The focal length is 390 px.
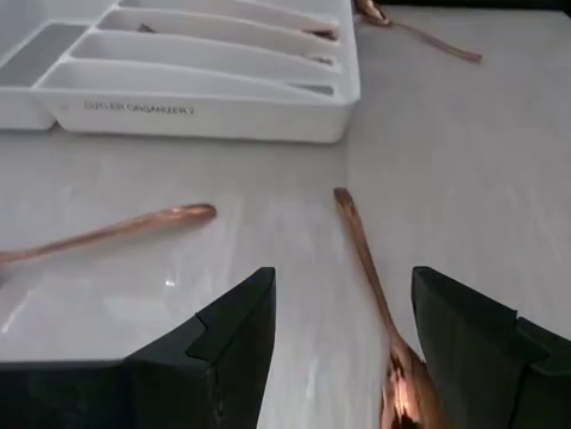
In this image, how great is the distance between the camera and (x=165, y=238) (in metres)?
0.274

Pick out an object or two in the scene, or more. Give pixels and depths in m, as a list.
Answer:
- spoon (363, 257): 0.256 m

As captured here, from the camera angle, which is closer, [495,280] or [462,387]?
[462,387]

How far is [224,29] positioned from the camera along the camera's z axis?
1.413 feet

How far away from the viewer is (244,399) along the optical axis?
0.233ft

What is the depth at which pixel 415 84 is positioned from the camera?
411 millimetres

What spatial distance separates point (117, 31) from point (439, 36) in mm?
384

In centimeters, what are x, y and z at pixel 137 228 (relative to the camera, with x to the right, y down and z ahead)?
(-10.3, 1.0, 27.7)

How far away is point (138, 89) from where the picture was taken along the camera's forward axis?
35.4 cm

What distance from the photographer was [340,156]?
1.084 feet

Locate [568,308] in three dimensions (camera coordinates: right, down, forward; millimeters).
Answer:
(177, 58, 225)

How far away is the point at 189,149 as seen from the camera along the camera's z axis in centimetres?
34.0

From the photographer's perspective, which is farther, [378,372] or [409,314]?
[409,314]

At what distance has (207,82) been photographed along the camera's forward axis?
35.4 centimetres

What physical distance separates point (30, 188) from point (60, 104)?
0.072 meters

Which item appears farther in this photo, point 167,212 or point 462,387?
point 167,212

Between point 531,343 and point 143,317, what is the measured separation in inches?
8.49

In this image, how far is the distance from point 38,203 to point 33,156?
59mm
